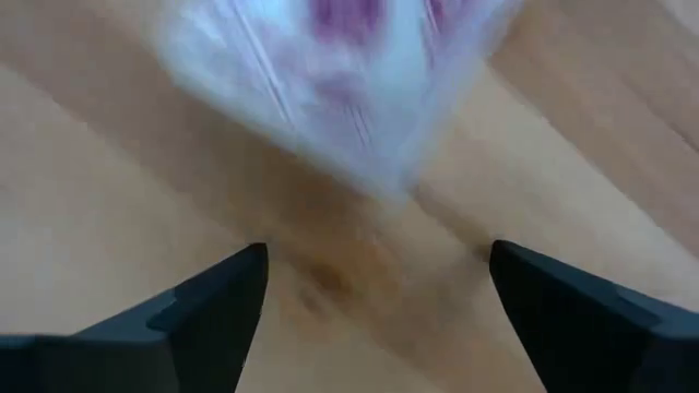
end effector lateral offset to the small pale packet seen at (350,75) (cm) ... left 1.1
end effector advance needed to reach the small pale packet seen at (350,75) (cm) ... 1.2
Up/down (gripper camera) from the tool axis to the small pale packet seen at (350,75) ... up
